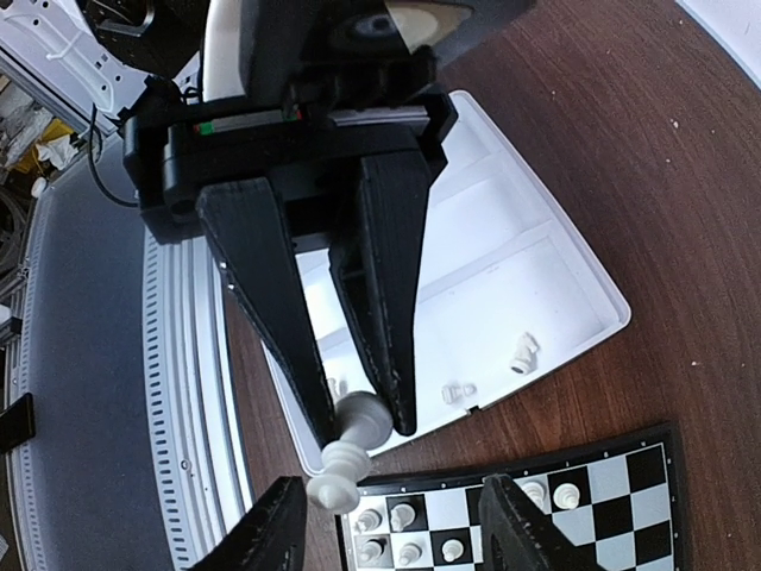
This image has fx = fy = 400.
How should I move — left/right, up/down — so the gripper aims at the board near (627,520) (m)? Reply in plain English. 0.180m right and 0.170m down, roughly.
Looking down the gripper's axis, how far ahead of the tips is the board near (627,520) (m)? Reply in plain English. Roughly 0.077m ahead of the tips.
